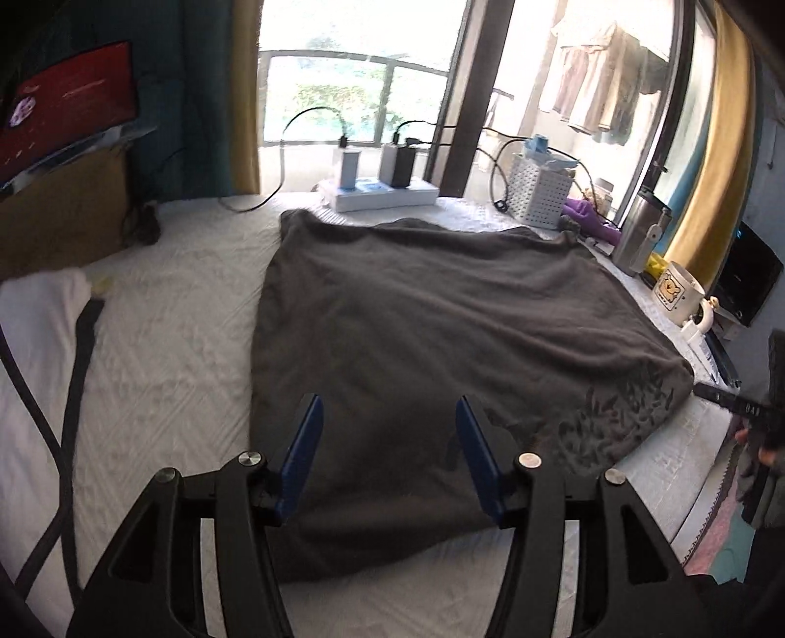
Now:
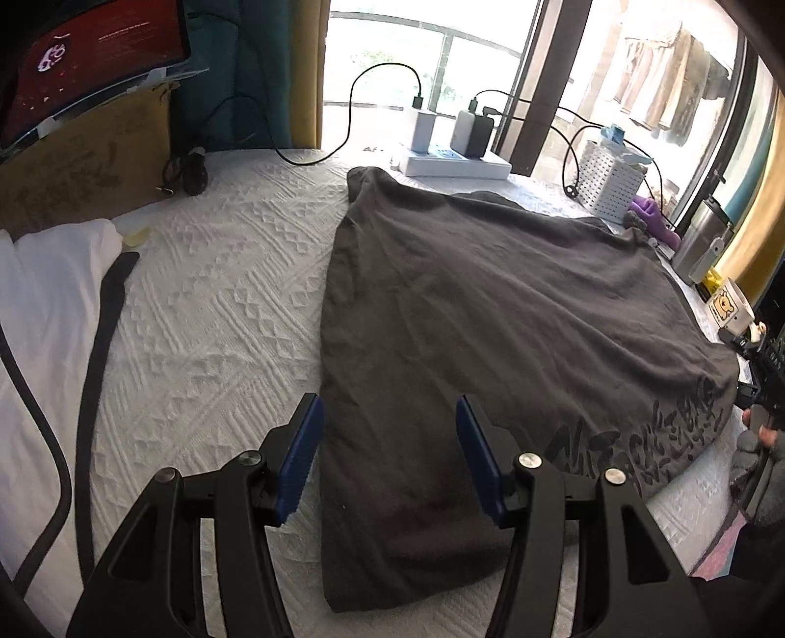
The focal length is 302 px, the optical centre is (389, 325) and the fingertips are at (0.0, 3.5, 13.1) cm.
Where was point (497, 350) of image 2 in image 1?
[401, 358]
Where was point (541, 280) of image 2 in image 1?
[456, 293]
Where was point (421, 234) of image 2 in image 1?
[338, 265]
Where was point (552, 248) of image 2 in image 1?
[473, 262]
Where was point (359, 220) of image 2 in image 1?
[284, 259]
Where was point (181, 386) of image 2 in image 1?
[143, 407]
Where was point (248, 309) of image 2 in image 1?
[195, 342]
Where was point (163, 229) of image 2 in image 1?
[124, 278]
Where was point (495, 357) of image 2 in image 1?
[399, 365]
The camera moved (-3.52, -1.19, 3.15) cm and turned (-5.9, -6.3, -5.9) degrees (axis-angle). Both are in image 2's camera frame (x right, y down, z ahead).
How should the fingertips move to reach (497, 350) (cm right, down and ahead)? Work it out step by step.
Same point in image 1: (401, 358)
Lens distortion: small
With the camera's turn undone = (401, 358) rotated by (5.9, 6.3, 5.9) degrees = (432, 330)
Shift in x = 432 − 497 = -65 px
Pixels from centre = 432 − 389 = 43 px
Depth = (focal length × move right − pixels from centre × move ahead) / shift = (302 × (-3.52) − 43 × 3.15) / (-65) = (-1063.04 − 135.45) / (-65) = -1198.49 / (-65) = 18.4 cm
Right of the camera ≈ 6.9 cm
Down from the camera ≈ 1.6 cm
From the fingertips = (right, down, depth) − fingertips = (6.9, 1.6, 18.4) − (0.0, 3.5, 13.1) = (6.9, -1.9, 5.3) cm
If I closed now, would that point be between the fingertips? no
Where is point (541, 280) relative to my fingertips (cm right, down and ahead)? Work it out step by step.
Same point in image 1: (456, 293)
Lens distortion: too large to triangulate
Depth ≈ 24.3 cm
Right of the camera ≈ 13.6 cm
Down from the camera ≈ -4.0 cm
From the fingertips = (right, down, depth) − fingertips = (13.6, -4.0, 24.3) − (0.0, 3.5, 13.1) = (13.6, -7.5, 11.2) cm
If I closed now, would that point be between the fingertips? no
